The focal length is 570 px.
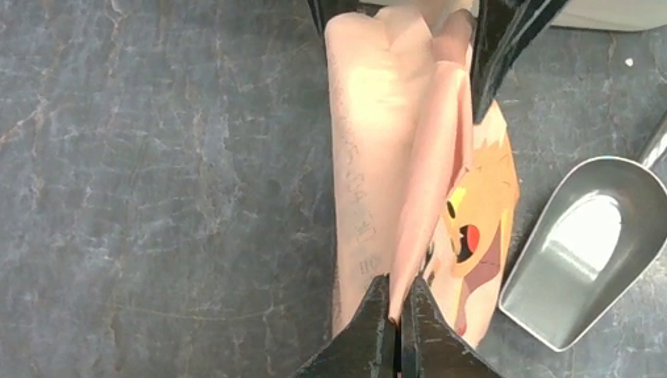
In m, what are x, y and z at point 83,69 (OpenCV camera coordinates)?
(-0.202, -0.097, 0.499)

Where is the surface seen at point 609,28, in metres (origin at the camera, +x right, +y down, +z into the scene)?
(0.219, -0.128, 0.433)

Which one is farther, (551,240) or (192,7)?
(192,7)

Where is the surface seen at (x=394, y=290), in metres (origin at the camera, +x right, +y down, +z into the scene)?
(0.014, 0.024, 0.131)

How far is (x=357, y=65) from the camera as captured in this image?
0.722ft

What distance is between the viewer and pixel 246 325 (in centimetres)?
41.6

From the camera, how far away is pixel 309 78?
469mm

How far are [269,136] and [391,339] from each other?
1.198ft

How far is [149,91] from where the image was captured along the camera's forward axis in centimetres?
48.5

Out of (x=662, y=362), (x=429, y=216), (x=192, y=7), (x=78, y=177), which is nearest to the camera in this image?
(x=429, y=216)

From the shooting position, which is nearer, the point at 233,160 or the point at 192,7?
the point at 233,160

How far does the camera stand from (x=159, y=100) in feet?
1.579

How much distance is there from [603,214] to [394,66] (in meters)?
0.258

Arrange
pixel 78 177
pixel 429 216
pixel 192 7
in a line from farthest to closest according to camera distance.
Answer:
pixel 192 7, pixel 78 177, pixel 429 216

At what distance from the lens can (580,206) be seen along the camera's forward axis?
0.404 m

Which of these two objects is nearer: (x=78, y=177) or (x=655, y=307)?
(x=655, y=307)

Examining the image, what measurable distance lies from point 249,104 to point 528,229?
23.9 centimetres

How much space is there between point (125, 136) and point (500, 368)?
0.338 metres

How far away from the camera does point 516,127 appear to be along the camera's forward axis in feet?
1.419

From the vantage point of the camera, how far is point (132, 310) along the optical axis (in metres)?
0.432

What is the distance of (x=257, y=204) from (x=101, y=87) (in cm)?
16.7

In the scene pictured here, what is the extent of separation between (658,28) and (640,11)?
0.218 feet

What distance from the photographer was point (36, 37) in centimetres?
51.5
